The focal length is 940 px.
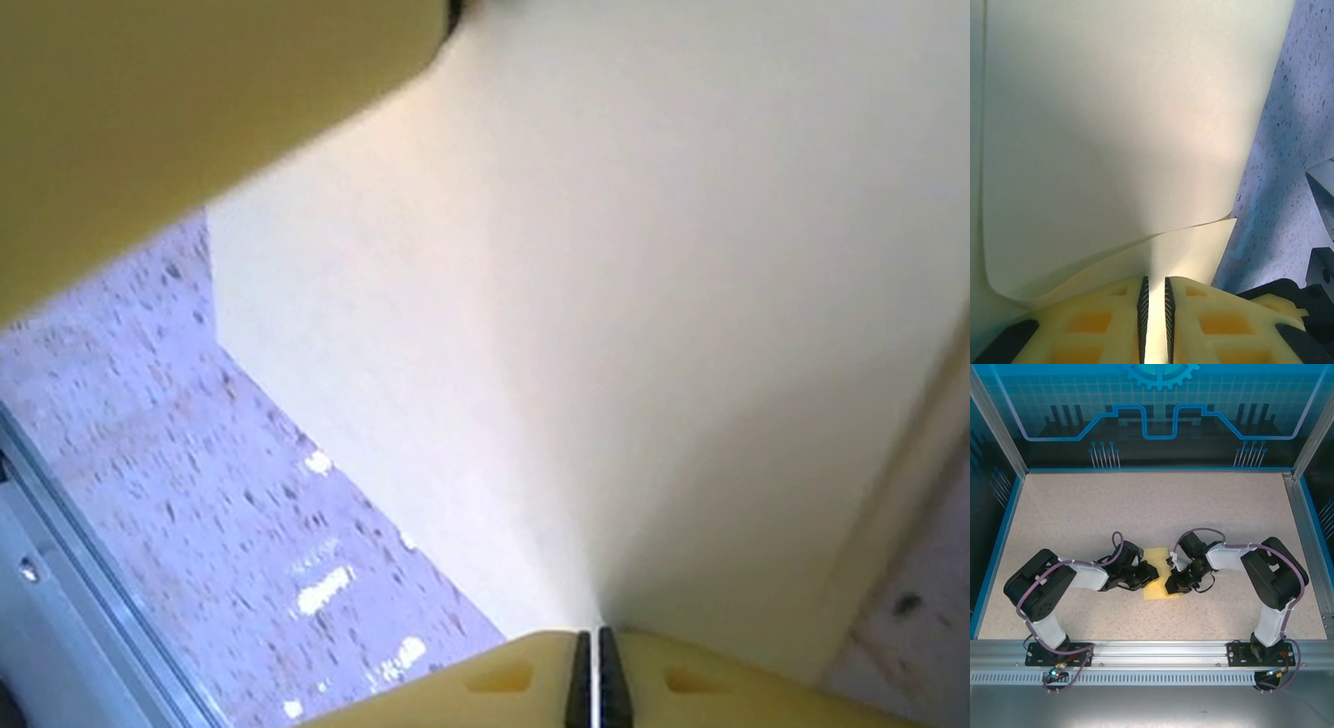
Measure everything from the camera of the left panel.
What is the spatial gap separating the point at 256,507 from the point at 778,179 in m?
0.122

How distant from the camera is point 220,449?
16.2cm

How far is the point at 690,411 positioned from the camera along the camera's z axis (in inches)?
2.86

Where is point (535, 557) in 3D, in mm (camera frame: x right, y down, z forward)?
(5, 20, 99)

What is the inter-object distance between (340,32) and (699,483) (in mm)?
44

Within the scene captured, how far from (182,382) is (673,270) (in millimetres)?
116

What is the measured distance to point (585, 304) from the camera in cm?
7.7

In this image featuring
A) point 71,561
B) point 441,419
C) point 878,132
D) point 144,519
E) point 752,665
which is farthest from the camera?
point 71,561

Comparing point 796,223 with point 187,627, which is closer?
point 796,223

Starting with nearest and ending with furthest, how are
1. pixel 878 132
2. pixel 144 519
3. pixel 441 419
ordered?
pixel 878 132, pixel 441 419, pixel 144 519

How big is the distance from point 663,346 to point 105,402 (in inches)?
6.48

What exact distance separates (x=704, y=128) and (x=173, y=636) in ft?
0.739

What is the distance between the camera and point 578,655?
3.31 inches

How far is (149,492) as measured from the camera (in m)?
0.209

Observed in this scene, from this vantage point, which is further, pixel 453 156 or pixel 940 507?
pixel 453 156

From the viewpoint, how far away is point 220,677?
22.5 centimetres

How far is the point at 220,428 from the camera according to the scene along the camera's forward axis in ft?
0.519

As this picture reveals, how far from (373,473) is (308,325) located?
0.80 inches

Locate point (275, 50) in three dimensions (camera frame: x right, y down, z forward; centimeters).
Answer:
(-1.2, -1.8, 5.5)

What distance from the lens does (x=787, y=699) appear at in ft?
0.235

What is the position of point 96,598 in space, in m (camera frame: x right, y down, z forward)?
(-0.118, 0.071, 0.301)

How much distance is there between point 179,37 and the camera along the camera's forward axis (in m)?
0.051

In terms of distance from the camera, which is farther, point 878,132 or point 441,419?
point 441,419
